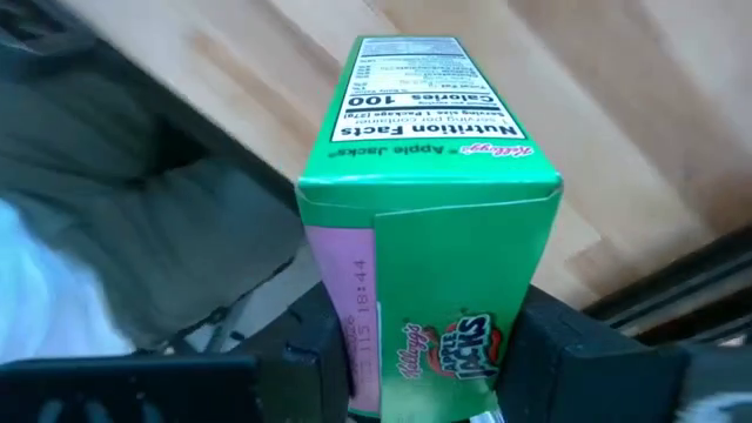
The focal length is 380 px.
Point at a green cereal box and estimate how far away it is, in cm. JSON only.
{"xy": [429, 212], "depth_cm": 6.0}
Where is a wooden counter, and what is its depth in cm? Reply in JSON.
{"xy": [622, 140], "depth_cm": 23.6}
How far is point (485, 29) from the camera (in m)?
0.215
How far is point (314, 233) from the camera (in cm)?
6.3
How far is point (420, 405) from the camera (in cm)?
8.8
